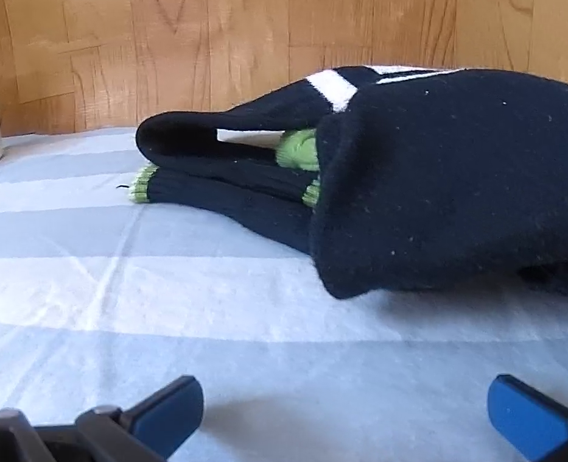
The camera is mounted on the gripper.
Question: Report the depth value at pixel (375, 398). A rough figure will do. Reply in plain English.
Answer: The distance from the camera to pixel (375, 398) is 15 centimeters.

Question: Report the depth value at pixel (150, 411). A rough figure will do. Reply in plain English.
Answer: The distance from the camera to pixel (150, 411) is 10 centimeters.

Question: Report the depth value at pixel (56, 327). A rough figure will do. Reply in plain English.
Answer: The distance from the camera to pixel (56, 327) is 20 centimeters.

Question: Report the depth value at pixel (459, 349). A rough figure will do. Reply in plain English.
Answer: The distance from the camera to pixel (459, 349) is 17 centimeters.

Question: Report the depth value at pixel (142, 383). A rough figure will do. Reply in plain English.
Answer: The distance from the camera to pixel (142, 383) is 17 centimeters.

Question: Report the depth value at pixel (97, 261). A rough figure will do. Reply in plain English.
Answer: The distance from the camera to pixel (97, 261) is 24 centimeters.

